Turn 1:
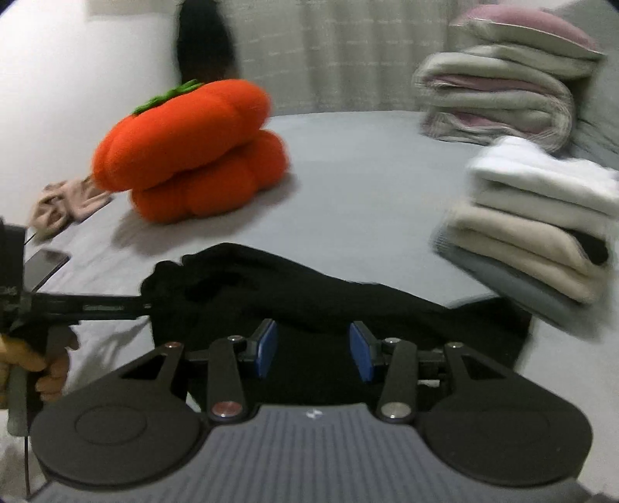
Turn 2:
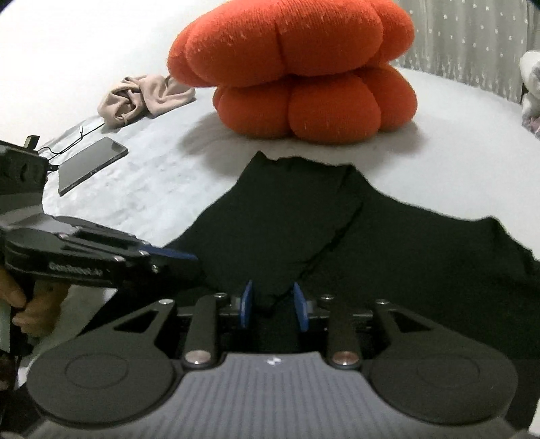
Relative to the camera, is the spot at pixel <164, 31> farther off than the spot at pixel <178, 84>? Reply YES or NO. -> YES.
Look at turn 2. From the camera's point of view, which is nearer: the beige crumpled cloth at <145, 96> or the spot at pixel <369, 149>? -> The spot at pixel <369, 149>.
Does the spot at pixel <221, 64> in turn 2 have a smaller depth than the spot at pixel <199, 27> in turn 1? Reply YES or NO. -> YES.
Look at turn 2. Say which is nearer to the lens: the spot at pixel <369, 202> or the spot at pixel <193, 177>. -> The spot at pixel <369, 202>.
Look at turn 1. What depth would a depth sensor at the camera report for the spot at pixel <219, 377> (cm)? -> 7.2 cm.
